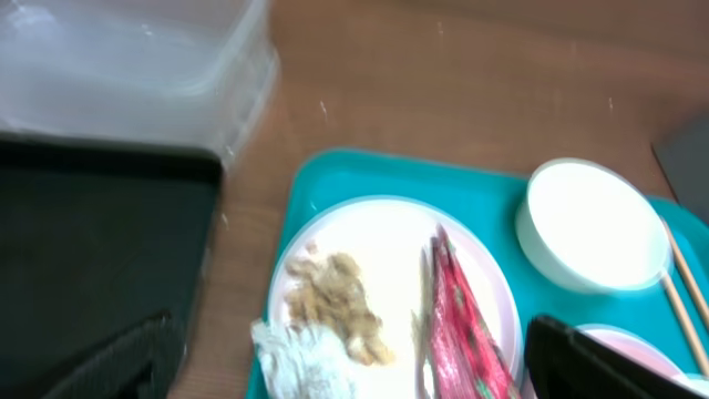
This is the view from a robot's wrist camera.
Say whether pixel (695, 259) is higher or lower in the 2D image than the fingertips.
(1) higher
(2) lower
(1) higher

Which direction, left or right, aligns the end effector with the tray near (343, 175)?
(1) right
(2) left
(2) left

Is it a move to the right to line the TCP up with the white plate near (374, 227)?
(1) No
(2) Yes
(2) Yes

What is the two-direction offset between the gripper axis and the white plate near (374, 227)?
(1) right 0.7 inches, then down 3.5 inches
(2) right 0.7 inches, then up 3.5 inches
(1) right 0.7 inches, then down 3.5 inches

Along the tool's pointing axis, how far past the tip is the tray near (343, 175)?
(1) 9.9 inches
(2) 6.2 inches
(1) 9.9 inches

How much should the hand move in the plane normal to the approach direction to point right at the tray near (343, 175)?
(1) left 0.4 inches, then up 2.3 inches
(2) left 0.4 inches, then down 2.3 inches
(2) left 0.4 inches, then down 2.3 inches

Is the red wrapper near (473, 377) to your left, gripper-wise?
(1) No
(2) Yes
(1) No

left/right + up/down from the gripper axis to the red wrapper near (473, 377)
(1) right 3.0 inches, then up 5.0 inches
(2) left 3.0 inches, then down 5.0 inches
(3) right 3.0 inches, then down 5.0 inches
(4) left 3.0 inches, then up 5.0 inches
(3) right 3.0 inches, then down 5.0 inches

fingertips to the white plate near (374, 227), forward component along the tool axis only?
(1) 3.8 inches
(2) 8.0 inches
(2) 8.0 inches

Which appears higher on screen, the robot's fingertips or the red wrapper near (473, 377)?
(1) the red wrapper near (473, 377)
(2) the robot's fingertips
(2) the robot's fingertips

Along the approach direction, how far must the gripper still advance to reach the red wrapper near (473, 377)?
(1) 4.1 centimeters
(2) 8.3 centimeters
(2) 8.3 centimeters

